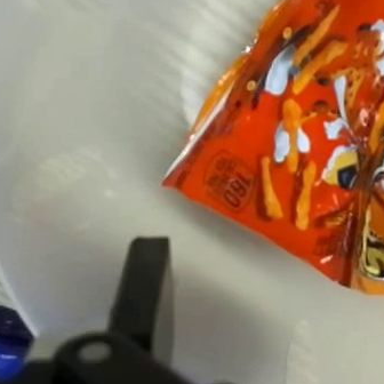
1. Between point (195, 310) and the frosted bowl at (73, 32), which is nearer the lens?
It looks like the frosted bowl at (73, 32) is nearer.
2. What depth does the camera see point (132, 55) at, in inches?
Around 11.1 in.
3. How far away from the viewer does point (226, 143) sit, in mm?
Depth: 266 mm.
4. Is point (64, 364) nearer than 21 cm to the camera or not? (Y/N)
Y
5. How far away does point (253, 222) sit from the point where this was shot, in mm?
Close to 271 mm.
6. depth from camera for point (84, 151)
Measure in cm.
About 27.1 cm from the camera.
